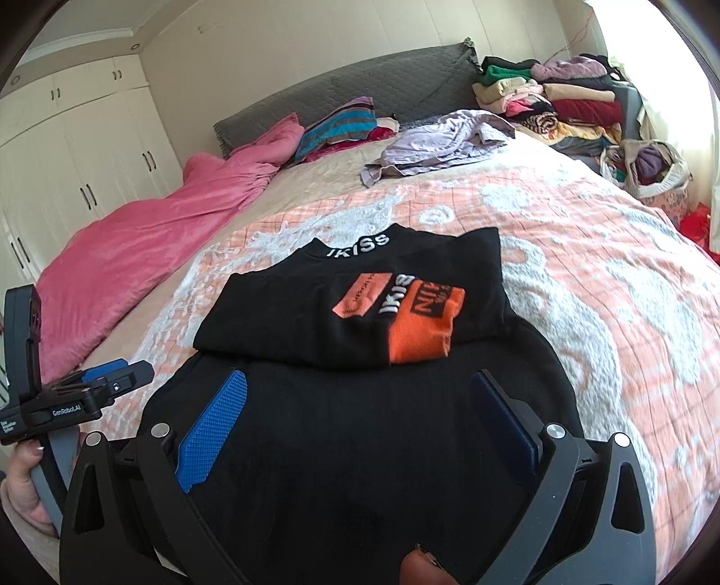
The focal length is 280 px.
**Along the optical axis, what's the offset from the point at (285, 493) to the point at (354, 352) in centimetres?**
8.3

**Along the optical axis, what's the offset from the point at (302, 351) to the point at (291, 80) in centimetres?**
147.3

**Along the optical axis, what's the offset from the orange cuff near (423, 333) to the point at (296, 342) in centimetres?**
3.6

**Along the optical axis, what's the offset from the point at (579, 361) to the point at (573, 151) in centimetres?**
86.5

**I'm wondering how far the orange cuff near (423, 333) is from the point at (291, 80). Give it in centimetres.**
242.2

**Distance of the point at (354, 352) relative to the point at (296, 342) in centimetres?**
6.4

